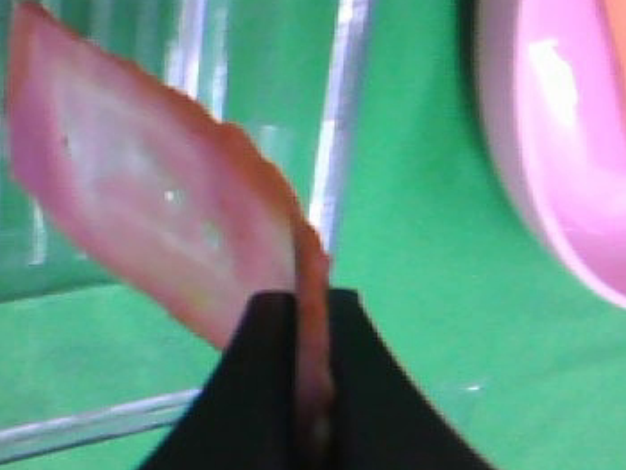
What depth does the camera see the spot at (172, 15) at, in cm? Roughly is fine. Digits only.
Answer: 20
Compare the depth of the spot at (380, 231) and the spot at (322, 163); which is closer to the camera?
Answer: spot at (322, 163)
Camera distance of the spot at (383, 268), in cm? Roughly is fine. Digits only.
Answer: 27
